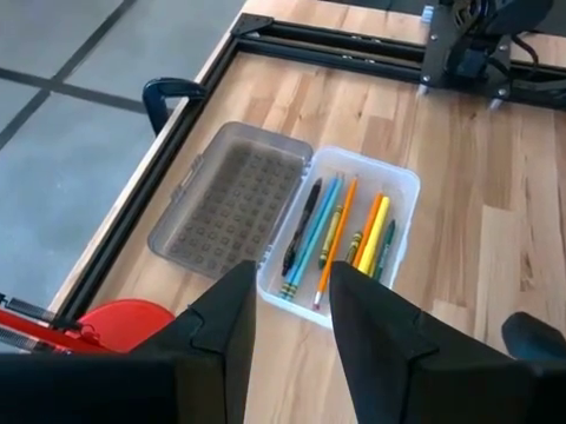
> Suppose the picture is shown in a mirror. Does the yellow marker at (372, 243) then appear on the right? Format: JSON
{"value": "no"}
> Which side of centre would the green pencil at (393, 224) appear on in a copy of this photo wrongly mirrored left-to-right once, left or right? Format: JSON
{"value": "left"}
> If this image were projected onto a see-through screen, is the green pencil at (393, 224) on the left or right for viewers on the projector's side? Format: JSON
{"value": "right"}
> From the camera's perspective, if the gripper moves sideways to knock the yellow marker at (372, 243) aside, is the gripper side closest to the yellow marker at (372, 243) its left or right? Format: JSON
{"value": "right"}
